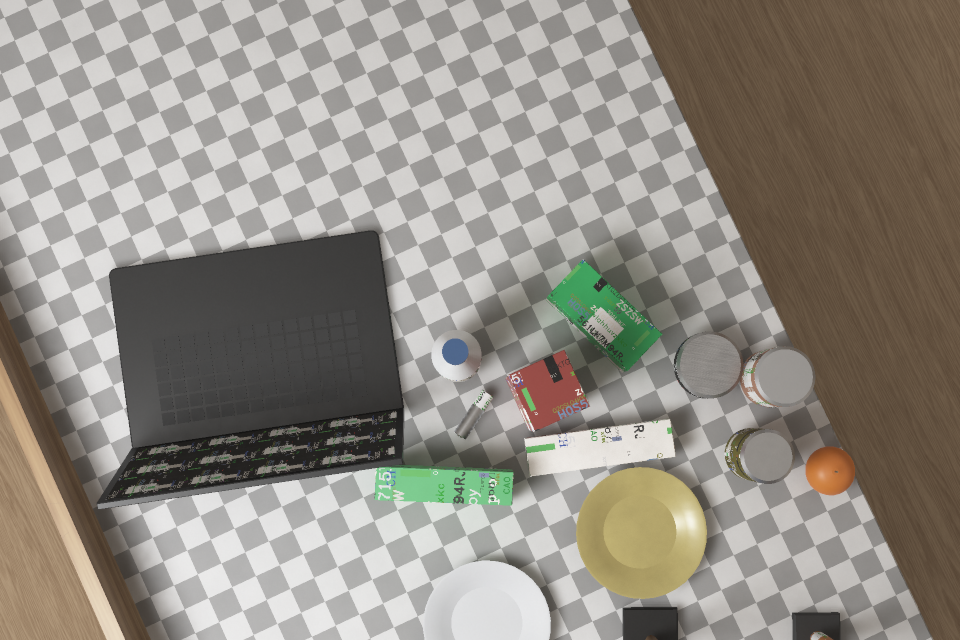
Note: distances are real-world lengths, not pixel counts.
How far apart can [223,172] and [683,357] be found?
63.9cm

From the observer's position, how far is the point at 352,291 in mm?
1910

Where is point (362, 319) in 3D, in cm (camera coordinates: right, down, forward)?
(-15.1, -0.1, 190.7)

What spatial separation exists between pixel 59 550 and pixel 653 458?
118.0 cm

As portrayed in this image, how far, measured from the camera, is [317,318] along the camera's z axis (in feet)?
6.25

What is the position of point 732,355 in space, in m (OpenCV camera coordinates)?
(0.319, 0.045, 1.882)

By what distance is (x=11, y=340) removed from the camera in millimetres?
1889

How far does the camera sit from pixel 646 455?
1871 millimetres

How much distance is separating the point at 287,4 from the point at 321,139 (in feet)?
0.60

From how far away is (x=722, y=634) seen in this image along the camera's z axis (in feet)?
6.22

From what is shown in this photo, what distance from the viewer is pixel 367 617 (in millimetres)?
1896

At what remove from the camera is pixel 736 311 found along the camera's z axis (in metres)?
1.92

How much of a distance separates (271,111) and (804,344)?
109.5 centimetres

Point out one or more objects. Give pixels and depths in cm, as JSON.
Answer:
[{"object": "battery", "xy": [473, 414], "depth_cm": 189.4}, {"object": "can", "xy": [760, 455], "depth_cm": 178.7}]

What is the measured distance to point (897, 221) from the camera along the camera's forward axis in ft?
8.49
